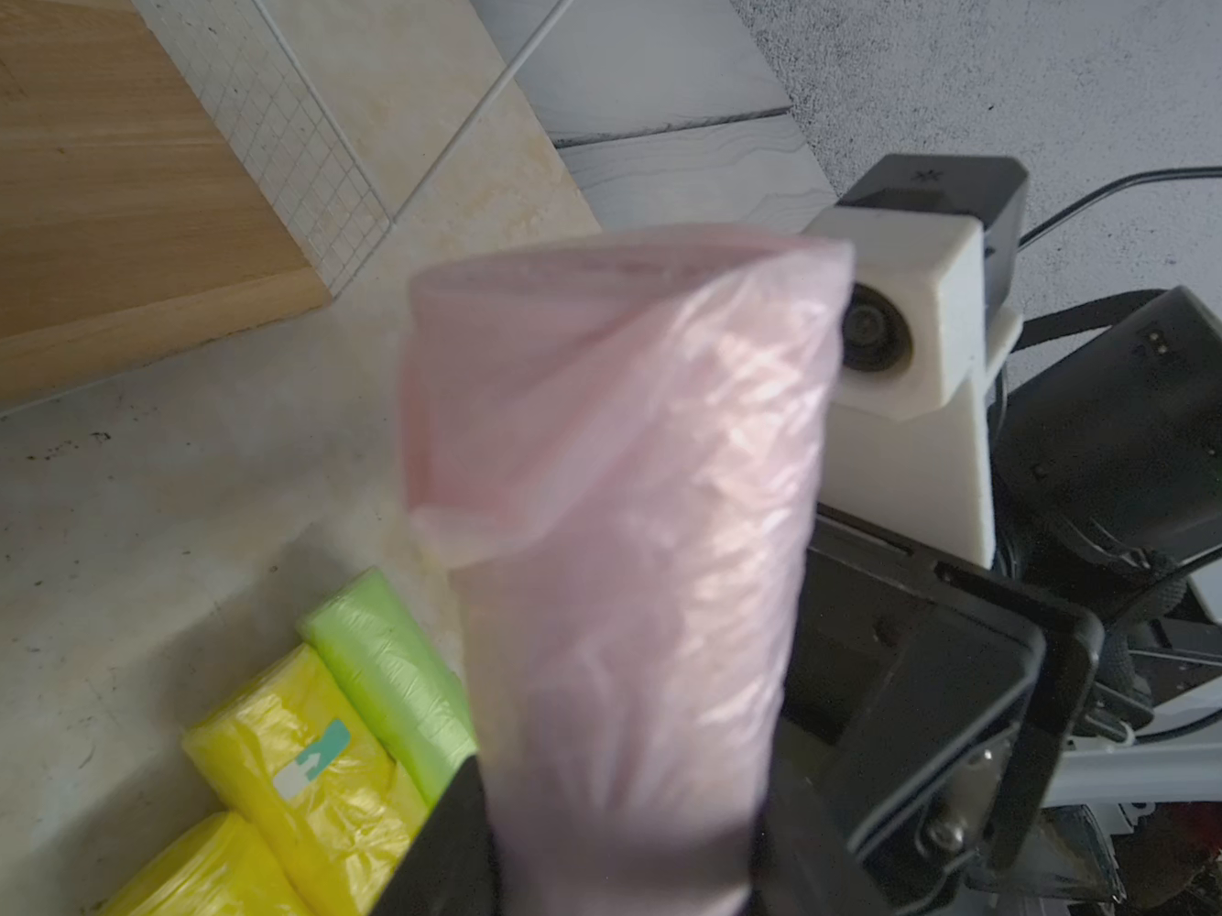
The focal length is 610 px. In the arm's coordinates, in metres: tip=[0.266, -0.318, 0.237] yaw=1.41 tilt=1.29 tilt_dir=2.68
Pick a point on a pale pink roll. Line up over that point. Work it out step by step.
Pale pink roll: at (607, 336)
Going straight down, the gripper lands at: (194, 870)
Offset right in the picture ≈ -0.048 m (measured parallel to the ground, though from here the point appears right of the landing spot)
Offset up in the picture ≈ 0.020 m
Picture right, in the arm's axes = (cos(yaw), sin(yaw)) = (cos(1.41), sin(1.41)) = (0.160, 0.987)
Picture up, in the arm's axes = (-sin(yaw), cos(yaw)) = (-0.987, 0.160)
Move = offset right * picture right + offset up * picture up = -0.048 * (0.160, 0.987) + 0.020 * (-0.987, 0.160) = (-0.027, -0.044) m
Target = tip + move = (0.266, -0.318) + (-0.027, -0.044) = (0.239, -0.362) m
Length of the move = sqrt((-0.027)^2 + (-0.044)^2) = 0.052 m
Already lined up (within 0.02 m)? 0.052 >= 0.02, so no
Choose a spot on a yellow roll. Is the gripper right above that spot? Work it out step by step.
Yellow roll: at (289, 756)
Going straight down, the gripper lands at: (194, 870)
Offset right in the picture ≈ 0.017 m
Offset up in the picture ≈ 0.032 m
Picture right, in the arm's axes = (cos(yaw), sin(yaw)) = (cos(1.41), sin(1.41)) = (0.160, 0.987)
Picture up, in the arm's axes = (-sin(yaw), cos(yaw)) = (-0.987, 0.160)
Move = offset right * picture right + offset up * picture up = 0.017 * (0.160, 0.987) + 0.032 * (-0.987, 0.160) = (-0.029, 0.022) m
Target = tip + move = (0.266, -0.318) + (-0.029, 0.022) = (0.237, -0.296) m
Length of the move = sqrt((-0.029)^2 + 0.022^2) = 0.036 m
Lined up (within 0.02 m)? 0.036 >= 0.02, so no
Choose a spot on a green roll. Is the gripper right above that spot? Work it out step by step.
Green roll: at (399, 683)
Going straight down, the gripper lands at: (194, 870)
Offset right in the picture ≈ 0.054 m
Offset up in the picture ≈ 0.065 m
Picture right, in the arm's axes = (cos(yaw), sin(yaw)) = (cos(1.41), sin(1.41)) = (0.160, 0.987)
Picture up, in the arm's axes = (-sin(yaw), cos(yaw)) = (-0.987, 0.160)
Move = offset right * picture right + offset up * picture up = 0.054 * (0.160, 0.987) + 0.065 * (-0.987, 0.160) = (-0.056, 0.064) m
Target = tip + move = (0.266, -0.318) + (-0.056, 0.064) = (0.210, -0.254) m
Length of the move = sqrt((-0.056)^2 + 0.064^2) = 0.085 m
Lined up (within 0.02 m)? 0.085 >= 0.02, so no
